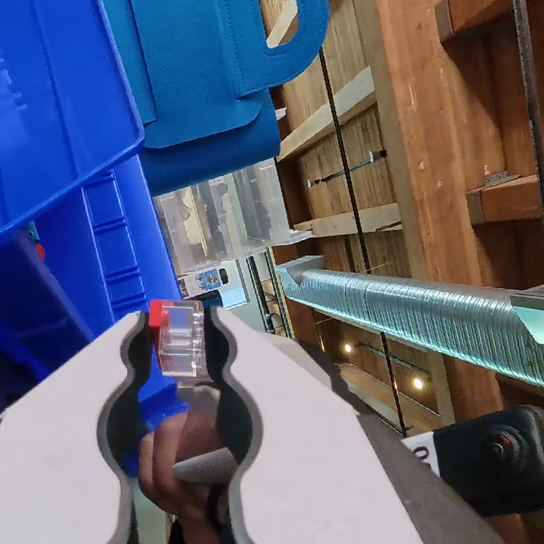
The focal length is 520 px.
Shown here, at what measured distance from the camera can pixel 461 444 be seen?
0.257 m

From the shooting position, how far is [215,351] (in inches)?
4.98

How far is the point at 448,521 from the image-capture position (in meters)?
0.075

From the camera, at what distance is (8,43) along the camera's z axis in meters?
0.204

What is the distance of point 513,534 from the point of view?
14.309ft

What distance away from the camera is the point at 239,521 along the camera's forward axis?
70 millimetres

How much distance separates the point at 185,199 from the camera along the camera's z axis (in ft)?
5.897
